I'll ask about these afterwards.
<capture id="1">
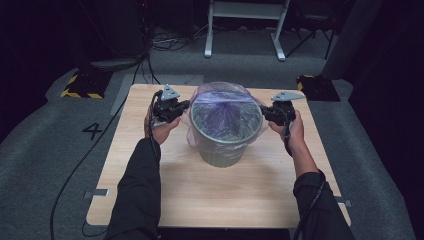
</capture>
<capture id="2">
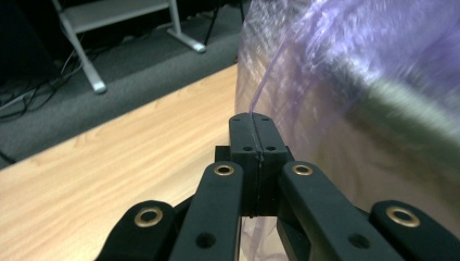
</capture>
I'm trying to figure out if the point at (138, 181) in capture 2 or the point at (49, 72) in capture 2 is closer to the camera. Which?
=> the point at (138, 181) in capture 2
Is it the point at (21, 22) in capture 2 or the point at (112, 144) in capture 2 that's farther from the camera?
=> the point at (21, 22) in capture 2
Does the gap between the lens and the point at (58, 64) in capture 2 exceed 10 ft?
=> no
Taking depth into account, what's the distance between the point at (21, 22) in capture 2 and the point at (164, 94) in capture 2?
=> about 2.5 ft
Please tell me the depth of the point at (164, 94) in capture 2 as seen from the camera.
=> about 4.8 ft
